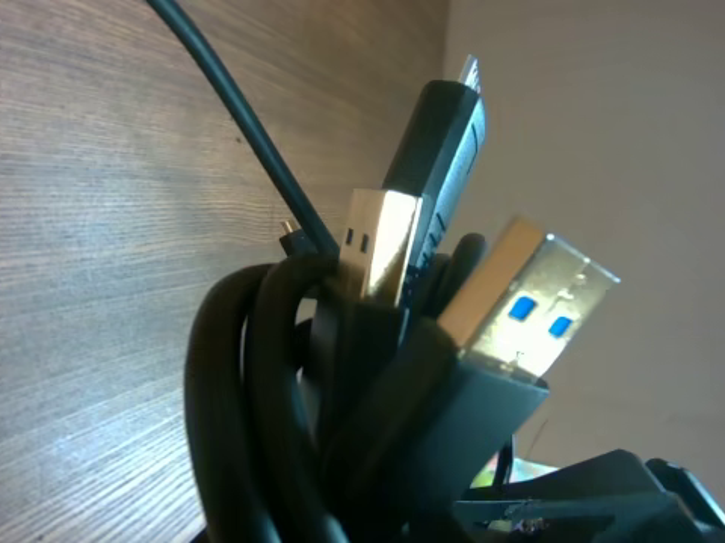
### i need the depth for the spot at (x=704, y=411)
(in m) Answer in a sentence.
The distance between the lens and the spot at (x=704, y=411) is 0.735 meters.

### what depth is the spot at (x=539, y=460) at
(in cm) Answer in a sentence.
The spot at (x=539, y=460) is at a depth of 83.3 centimeters.

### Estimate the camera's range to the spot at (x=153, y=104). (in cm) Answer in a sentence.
Seen from the camera, the spot at (x=153, y=104) lies at a depth of 29.4 centimeters.

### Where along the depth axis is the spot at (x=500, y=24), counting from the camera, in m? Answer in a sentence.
The estimated depth of the spot at (x=500, y=24) from the camera is 0.776 meters.

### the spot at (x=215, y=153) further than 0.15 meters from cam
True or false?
True

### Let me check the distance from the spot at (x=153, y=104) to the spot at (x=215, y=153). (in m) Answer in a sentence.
The spot at (x=215, y=153) lies at a distance from the spot at (x=153, y=104) of about 0.062 meters.

